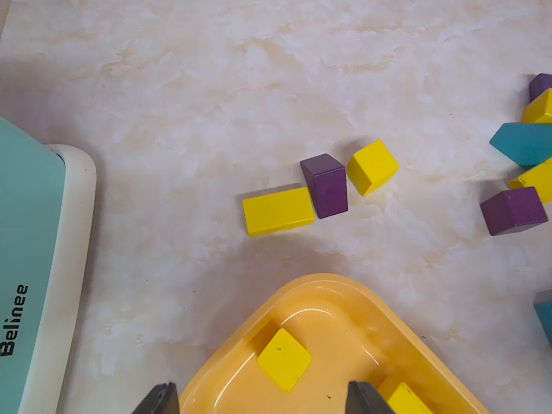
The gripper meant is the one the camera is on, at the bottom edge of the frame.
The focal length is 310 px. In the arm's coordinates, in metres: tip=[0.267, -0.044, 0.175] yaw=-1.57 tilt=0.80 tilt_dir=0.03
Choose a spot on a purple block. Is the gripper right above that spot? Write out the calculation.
Purple block: pixel (324, 170)
Where the gripper would land: (265, 368)
Gap right in the picture ≈ 0.053 m
Gap up in the picture ≈ 0.147 m
Picture right, in the arm's axes = (cos(yaw), sin(yaw)) = (cos(-1.57), sin(-1.57)) = (0.001, -1.000)
Picture up, in the arm's axes = (-sin(yaw), cos(yaw)) = (1.000, 0.001)
Move = gap right · picture right + gap up · picture up = 0.053 · (0.001, -1.000) + 0.147 · (1.000, 0.001) = (0.147, -0.053) m
New position = tip + move = (0.267, -0.044) + (0.147, -0.053) = (0.414, -0.097) m
Distance to move = √(0.147² + (-0.053)²) = 0.156 m
Lined up (within 0.02 m)? 0.156 ≥ 0.02, so no
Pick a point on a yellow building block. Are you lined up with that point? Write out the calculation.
Yellow building block: pixel (373, 166)
Where the gripper would land: (265, 368)
Gap right in the picture ≈ 0.095 m
Gap up in the picture ≈ 0.149 m
Picture right, in the arm's axes = (cos(yaw), sin(yaw)) = (cos(-1.57), sin(-1.57)) = (0.001, -1.000)
Picture up, in the arm's axes = (-sin(yaw), cos(yaw)) = (1.000, 0.001)
Move = gap right · picture right + gap up · picture up = 0.095 · (0.001, -1.000) + 0.149 · (1.000, 0.001) = (0.149, -0.095) m
New position = tip + move = (0.267, -0.044) + (0.149, -0.095) = (0.416, -0.139) m
Distance to move = √(0.149² + (-0.095)²) = 0.177 m
Lined up (within 0.02 m)? 0.177 ≥ 0.02, so no
